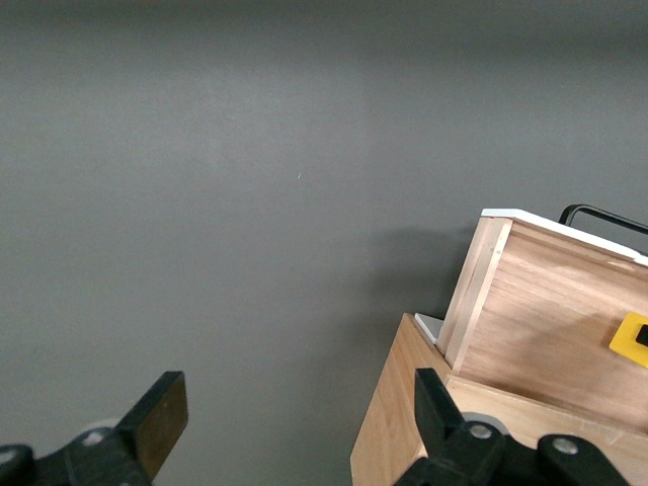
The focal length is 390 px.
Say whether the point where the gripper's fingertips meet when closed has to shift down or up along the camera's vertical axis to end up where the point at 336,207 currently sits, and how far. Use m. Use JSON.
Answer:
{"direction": "up", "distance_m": 0.120}

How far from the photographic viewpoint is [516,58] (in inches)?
21.11

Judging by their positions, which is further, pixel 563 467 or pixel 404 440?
pixel 404 440

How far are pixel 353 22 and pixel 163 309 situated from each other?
0.489 metres

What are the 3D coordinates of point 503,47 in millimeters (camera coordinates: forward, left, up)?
(534, -242, 275)

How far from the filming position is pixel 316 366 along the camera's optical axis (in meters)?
0.604

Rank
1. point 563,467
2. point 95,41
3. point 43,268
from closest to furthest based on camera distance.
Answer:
1. point 563,467
2. point 95,41
3. point 43,268

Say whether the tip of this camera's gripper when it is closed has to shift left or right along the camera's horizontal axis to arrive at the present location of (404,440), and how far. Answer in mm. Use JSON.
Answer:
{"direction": "right", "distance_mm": 97}

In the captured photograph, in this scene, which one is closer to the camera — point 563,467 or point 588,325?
point 563,467

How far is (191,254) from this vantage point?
573 mm

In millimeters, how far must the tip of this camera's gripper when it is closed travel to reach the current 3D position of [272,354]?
454

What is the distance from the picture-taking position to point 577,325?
473mm

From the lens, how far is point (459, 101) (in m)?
0.545

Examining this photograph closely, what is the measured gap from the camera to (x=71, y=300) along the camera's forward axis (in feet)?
1.905

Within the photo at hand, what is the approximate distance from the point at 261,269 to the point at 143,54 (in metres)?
0.337

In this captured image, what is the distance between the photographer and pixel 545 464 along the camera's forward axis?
0.311ft

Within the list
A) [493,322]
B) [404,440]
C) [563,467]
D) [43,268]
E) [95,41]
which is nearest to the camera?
[563,467]

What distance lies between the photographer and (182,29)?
52.4 cm

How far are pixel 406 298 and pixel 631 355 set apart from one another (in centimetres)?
27.5

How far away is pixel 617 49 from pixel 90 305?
0.835 metres

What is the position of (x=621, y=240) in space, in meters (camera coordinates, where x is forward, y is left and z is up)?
(0.580, -0.439, 0.010)

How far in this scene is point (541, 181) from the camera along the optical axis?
56.5cm

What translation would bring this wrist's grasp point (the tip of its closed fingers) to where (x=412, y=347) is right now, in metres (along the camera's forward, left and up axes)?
(0.348, -0.122, -0.069)

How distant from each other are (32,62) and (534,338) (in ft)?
2.447

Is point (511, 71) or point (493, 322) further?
point (511, 71)

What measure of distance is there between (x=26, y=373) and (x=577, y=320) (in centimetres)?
78.3

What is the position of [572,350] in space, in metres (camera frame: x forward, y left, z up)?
(0.478, -0.301, -0.127)
